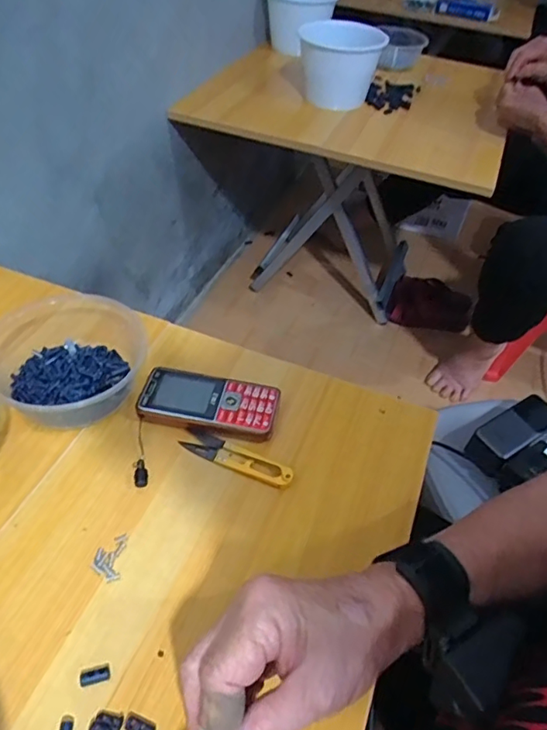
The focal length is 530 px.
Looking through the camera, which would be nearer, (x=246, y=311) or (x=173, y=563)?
(x=173, y=563)

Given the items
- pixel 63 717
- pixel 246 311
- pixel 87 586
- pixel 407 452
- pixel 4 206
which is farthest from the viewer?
pixel 246 311

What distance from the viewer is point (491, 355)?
1168mm

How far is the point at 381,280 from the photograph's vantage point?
5.051ft

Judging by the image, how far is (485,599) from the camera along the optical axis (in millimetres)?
329

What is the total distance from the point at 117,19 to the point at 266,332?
75.7cm

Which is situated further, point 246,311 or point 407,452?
point 246,311

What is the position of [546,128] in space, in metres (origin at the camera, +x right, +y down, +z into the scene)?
(0.445, -0.385, 0.865)

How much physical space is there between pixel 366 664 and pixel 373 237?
134.7 centimetres

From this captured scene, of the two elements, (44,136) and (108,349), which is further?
(44,136)

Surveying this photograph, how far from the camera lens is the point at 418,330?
1.361 meters

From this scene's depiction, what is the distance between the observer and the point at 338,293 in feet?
4.817

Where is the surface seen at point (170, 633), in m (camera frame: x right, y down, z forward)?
(-0.073, 0.189, 0.373)

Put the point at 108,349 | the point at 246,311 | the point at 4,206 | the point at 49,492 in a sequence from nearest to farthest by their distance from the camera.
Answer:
the point at 49,492, the point at 108,349, the point at 4,206, the point at 246,311

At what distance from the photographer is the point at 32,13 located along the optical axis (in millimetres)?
656

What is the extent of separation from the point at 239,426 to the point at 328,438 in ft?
0.274

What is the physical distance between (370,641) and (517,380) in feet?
3.505

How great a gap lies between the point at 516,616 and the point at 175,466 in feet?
0.920

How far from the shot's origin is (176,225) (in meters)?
1.175

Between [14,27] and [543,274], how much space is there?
0.878 metres

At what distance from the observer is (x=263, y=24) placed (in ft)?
4.081

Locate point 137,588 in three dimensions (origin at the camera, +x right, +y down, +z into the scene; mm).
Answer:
(-100, 165, 391)

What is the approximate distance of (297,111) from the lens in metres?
1.115
